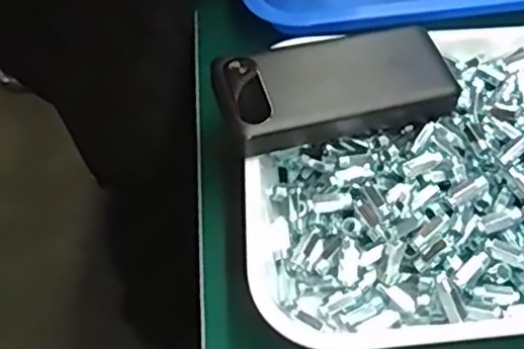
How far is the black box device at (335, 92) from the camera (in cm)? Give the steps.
Opposite edges: (220, 110), (449, 67)
Real size ≈ 15.5 cm
Size in pixels = √((449 - 220)² + (110 - 67)²) = 233 px
Focal length ≈ 670 px
Distance = focal length × real size / size in pixels = 670 × 15.5 / 233 = 44.6 cm
